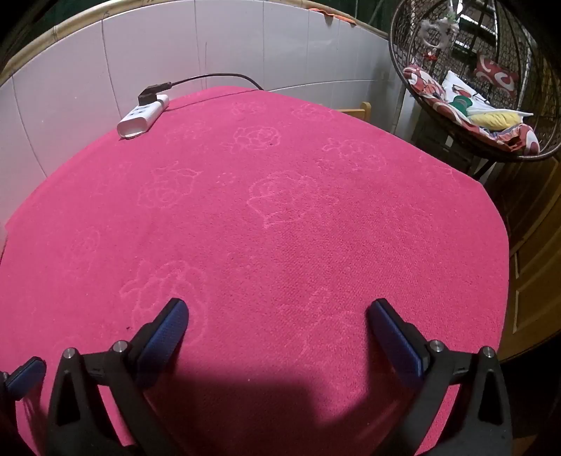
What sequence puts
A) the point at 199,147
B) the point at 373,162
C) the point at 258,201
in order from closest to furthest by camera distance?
the point at 258,201 → the point at 373,162 → the point at 199,147

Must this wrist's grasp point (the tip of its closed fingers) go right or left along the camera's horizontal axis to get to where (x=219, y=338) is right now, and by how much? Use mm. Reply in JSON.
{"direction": "left", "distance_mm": 30}

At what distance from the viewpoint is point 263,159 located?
18.2 cm

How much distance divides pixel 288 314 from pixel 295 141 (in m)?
0.165

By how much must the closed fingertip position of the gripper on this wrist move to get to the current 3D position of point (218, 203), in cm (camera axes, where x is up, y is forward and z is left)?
(6.0, 2.1, 4.4)

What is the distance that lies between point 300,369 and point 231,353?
33mm

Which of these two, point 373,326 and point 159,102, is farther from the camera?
point 159,102

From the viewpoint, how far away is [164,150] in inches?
8.24

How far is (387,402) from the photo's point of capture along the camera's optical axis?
69mm

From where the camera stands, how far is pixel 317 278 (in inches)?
4.41

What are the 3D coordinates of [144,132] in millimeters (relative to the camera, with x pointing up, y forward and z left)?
(156, 249, 200)

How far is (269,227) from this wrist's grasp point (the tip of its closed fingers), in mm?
43

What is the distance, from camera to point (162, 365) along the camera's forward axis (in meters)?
0.070

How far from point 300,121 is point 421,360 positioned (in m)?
0.252

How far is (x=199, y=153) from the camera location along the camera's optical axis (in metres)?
0.197

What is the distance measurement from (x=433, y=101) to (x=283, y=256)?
84.3 centimetres

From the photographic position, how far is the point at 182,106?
309 millimetres

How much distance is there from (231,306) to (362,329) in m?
0.067

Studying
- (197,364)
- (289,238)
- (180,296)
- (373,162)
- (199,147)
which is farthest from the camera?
(199,147)

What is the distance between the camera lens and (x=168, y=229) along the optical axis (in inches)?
5.37

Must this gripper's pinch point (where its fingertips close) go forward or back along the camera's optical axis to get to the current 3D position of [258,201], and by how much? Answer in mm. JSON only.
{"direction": "forward", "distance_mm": 20}

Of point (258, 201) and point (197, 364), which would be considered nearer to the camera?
point (197, 364)

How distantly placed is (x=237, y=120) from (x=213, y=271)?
0.690 feet

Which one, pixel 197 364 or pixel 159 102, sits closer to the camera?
pixel 197 364

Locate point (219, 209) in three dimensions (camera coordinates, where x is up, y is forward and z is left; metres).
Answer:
(0.019, 0.146, 0.041)

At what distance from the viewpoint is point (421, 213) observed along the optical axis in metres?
0.134

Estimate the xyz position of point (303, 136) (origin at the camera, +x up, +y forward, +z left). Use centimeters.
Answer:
(10.3, 20.4, -2.6)
